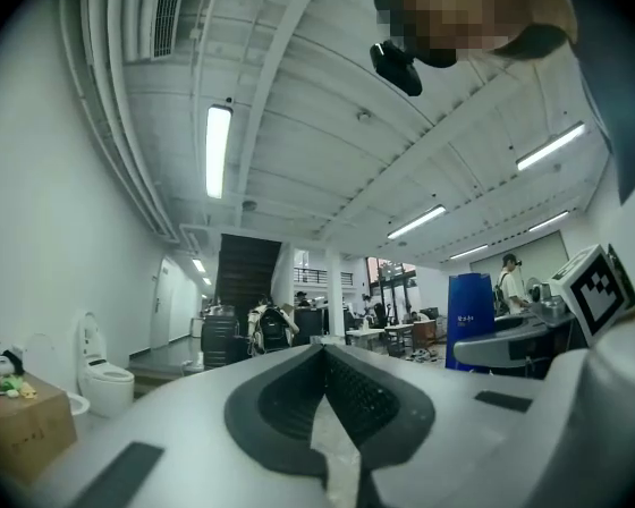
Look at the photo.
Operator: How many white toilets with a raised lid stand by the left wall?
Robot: There is one white toilet with a raised lid by the left wall.
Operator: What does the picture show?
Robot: A wide-angle view from a gripper shows a large white-walled indoor workspace with ceiling lights, a toilet and a cardboard box on the left, a dark staircase, and people and equipment in the background.
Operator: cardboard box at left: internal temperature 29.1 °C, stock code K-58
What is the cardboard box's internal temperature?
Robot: 29.1 °C
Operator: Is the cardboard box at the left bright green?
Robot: No, it's brown.
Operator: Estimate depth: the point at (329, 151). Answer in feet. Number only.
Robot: 6.3
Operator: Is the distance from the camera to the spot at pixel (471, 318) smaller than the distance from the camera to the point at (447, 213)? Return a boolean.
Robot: True
